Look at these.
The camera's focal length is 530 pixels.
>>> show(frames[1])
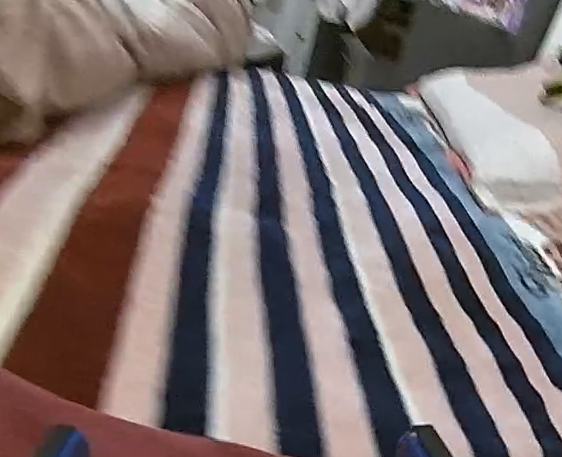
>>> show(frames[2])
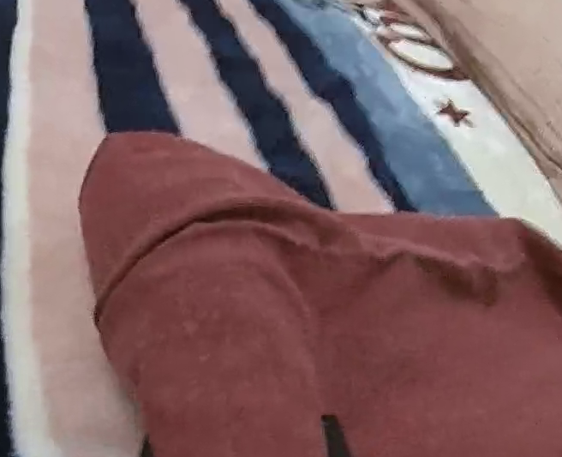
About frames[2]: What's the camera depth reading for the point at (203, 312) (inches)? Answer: 4.2 in
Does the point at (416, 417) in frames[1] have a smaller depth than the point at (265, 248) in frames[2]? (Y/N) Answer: N
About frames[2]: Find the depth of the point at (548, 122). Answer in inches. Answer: 15.2 in
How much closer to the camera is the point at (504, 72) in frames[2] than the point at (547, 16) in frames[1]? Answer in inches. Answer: 36.1 in
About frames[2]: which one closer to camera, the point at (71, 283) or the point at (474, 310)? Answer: the point at (71, 283)
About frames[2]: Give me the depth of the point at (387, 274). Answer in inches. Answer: 6.1 in
